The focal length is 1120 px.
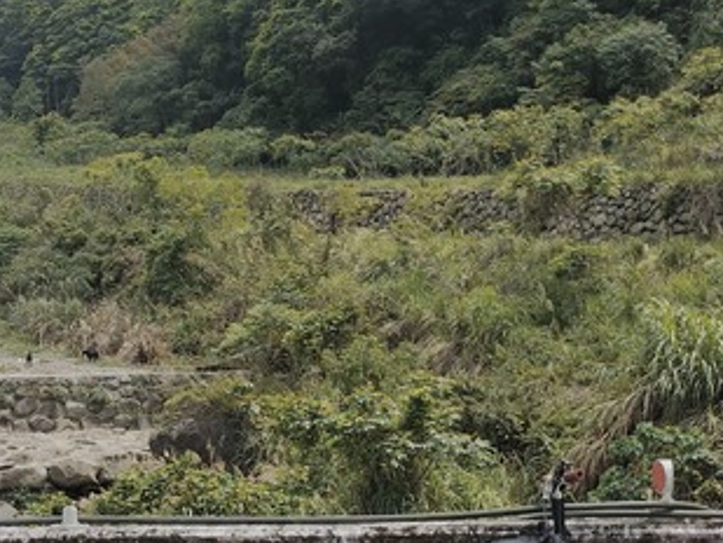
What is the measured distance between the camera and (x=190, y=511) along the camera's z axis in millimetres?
7723

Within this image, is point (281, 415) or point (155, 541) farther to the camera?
point (281, 415)

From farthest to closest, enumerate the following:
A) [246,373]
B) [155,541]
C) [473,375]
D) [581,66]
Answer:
[581,66] > [246,373] > [473,375] > [155,541]

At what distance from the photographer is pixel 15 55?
3083 inches

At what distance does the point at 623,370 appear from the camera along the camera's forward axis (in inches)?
433

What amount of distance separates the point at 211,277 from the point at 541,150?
324 inches

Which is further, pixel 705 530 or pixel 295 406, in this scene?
pixel 295 406

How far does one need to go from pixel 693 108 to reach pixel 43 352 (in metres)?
14.4

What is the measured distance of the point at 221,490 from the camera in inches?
309

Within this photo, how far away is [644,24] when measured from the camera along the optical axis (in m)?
35.2

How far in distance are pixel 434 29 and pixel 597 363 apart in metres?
38.2

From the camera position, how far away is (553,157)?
82.4ft

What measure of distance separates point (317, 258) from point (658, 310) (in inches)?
333

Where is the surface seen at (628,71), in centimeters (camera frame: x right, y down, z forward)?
(762, -575, 3395)

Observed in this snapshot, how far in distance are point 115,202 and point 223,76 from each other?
1162 inches

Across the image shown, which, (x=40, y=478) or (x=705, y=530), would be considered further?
(x=40, y=478)

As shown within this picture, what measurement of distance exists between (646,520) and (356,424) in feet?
15.5

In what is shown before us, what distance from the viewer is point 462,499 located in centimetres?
870

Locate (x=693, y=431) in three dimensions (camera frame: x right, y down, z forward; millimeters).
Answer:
(2781, 1364, 9779)

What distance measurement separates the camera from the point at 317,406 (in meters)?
9.13

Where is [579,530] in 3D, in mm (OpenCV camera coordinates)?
(736, 884, 3885)

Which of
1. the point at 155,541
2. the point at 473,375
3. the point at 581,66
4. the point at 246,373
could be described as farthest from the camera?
the point at 581,66

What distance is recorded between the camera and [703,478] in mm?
8571
